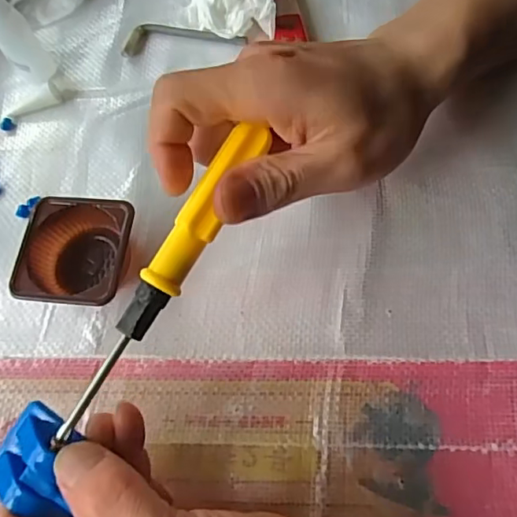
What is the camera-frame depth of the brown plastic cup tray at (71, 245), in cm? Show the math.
Edge pixels: (18, 252), (127, 251)
Real span across the line of sight ≈ 5.6 cm
Span in pixels = √((127 − 18)² + (252 − 251)²) = 109 px
Focal length ≈ 540 px
Depth = focal length × real span ÷ span in pixels = 540 × 5.6 ÷ 109 = 27.7 cm
